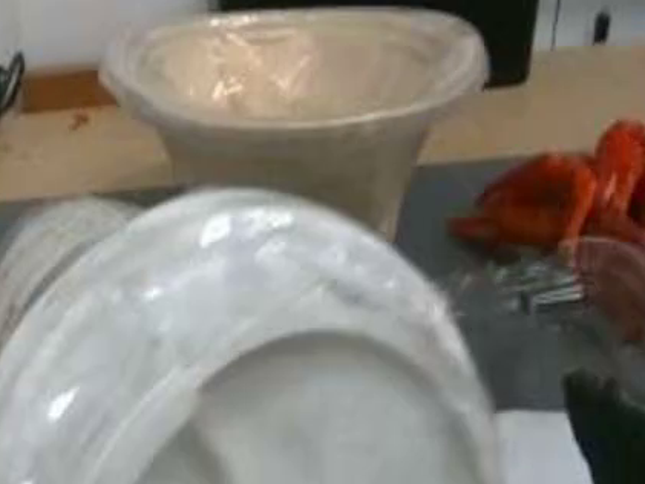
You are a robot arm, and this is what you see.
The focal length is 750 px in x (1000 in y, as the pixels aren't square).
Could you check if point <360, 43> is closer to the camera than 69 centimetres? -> Yes.
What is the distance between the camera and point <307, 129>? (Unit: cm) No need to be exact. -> About 22 centimetres.
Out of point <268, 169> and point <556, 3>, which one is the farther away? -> Point <556, 3>.
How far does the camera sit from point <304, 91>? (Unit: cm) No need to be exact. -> About 39 centimetres.
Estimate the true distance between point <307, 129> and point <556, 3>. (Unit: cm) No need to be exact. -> About 273 centimetres.
